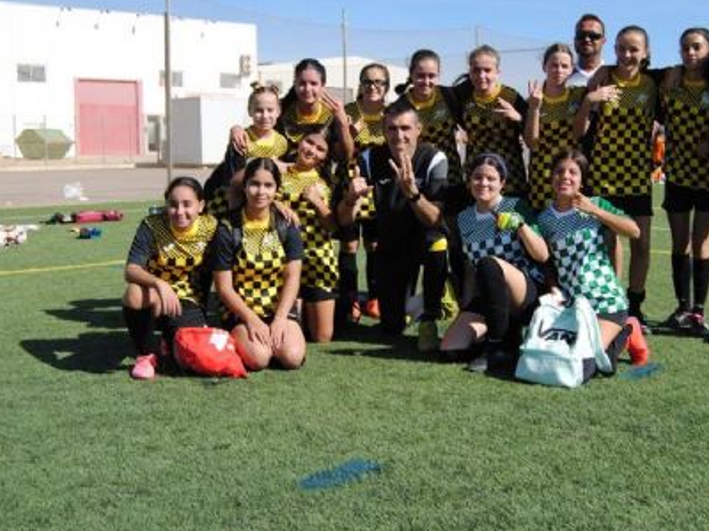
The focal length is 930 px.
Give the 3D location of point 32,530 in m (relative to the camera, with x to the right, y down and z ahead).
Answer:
(-1.00, 0.83, 2.98)

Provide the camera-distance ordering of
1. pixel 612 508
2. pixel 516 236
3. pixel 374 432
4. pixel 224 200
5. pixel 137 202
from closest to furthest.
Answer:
pixel 612 508 → pixel 374 432 → pixel 516 236 → pixel 224 200 → pixel 137 202

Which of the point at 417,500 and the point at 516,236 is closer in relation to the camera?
the point at 417,500

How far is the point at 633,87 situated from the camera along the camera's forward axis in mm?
5469

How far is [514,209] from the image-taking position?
5.16 metres

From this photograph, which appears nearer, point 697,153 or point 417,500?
point 417,500

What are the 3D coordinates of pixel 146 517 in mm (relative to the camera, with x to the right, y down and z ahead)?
(-671, 814, 3067)

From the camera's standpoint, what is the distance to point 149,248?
16.5 ft

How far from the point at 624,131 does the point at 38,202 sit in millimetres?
13871

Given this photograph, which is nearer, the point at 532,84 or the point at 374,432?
the point at 374,432

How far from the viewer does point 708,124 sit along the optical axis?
5407 millimetres

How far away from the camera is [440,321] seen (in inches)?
243

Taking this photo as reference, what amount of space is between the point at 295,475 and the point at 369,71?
337cm

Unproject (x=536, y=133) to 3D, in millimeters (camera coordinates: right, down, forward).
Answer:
(1083, -787, 5459)

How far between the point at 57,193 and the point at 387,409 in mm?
16994

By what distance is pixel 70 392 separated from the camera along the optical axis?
4603 mm

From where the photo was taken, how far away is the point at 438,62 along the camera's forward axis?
5.85 metres

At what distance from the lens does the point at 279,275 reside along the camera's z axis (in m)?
5.17

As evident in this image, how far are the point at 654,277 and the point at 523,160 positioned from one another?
2713 millimetres

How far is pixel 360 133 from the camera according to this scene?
6076mm

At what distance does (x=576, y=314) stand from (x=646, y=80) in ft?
5.68

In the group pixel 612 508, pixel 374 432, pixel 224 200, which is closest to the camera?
pixel 612 508

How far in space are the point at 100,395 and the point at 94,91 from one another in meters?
37.7
